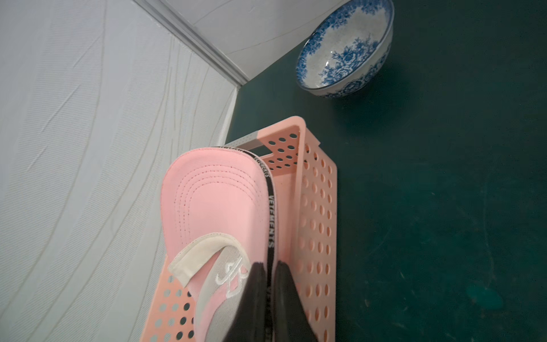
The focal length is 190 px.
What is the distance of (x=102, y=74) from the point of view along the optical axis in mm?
336

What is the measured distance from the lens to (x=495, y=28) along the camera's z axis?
0.168 meters

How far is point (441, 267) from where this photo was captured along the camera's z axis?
0.450 ft

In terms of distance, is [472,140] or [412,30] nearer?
[472,140]

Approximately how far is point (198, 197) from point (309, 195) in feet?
0.291

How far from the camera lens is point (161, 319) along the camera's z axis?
0.237m

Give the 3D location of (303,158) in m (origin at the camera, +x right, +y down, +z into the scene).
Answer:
(0.027, -0.005, 0.157)

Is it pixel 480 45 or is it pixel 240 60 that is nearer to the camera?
pixel 480 45

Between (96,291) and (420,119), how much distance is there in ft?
1.529

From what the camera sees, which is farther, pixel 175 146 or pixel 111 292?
pixel 175 146

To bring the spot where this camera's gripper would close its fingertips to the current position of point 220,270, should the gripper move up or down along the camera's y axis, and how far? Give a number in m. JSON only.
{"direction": "down", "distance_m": 0.022}

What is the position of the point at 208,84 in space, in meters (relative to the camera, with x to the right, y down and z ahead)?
(-0.160, -0.197, 0.501)

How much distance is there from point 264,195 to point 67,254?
1.120ft

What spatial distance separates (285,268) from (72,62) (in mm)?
444

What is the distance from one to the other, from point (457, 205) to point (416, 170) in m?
0.037

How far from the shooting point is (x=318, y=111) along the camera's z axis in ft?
0.923

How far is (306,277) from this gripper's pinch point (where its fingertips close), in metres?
0.063

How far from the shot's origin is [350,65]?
0.835 ft

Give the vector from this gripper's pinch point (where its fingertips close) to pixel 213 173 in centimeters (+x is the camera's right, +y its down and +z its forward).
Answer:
(-4.1, -4.5, 4.4)

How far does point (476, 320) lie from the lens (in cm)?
11.8

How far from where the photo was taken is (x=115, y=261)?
0.304 meters

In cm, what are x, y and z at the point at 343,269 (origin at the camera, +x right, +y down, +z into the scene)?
(6.9, 9.2, 18.1)

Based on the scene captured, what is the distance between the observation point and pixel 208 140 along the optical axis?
47.0 cm

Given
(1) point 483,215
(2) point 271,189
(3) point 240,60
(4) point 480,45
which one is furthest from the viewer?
(3) point 240,60

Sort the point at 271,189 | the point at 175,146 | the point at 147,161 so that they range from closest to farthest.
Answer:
the point at 271,189 < the point at 147,161 < the point at 175,146

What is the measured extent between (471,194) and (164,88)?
0.497 meters

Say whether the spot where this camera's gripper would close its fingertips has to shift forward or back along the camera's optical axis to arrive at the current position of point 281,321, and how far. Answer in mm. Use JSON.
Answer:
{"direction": "back", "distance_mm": 34}
